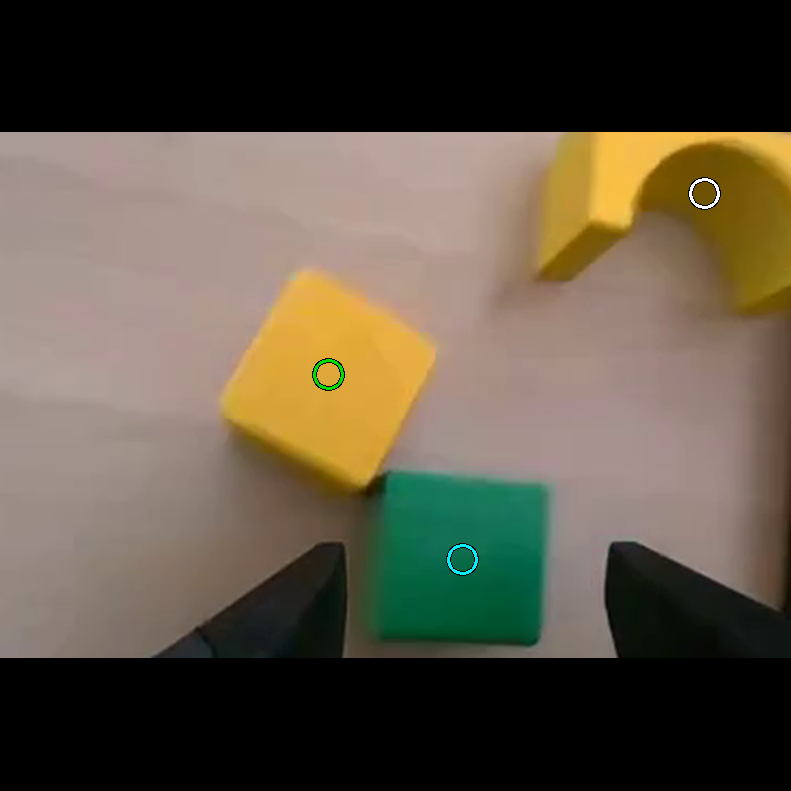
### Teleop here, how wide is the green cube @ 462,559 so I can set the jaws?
approximately 33 mm

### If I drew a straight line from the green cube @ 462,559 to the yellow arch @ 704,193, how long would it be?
approximately 106 mm

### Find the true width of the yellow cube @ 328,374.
approximately 31 mm

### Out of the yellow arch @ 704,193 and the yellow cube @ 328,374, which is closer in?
the yellow cube

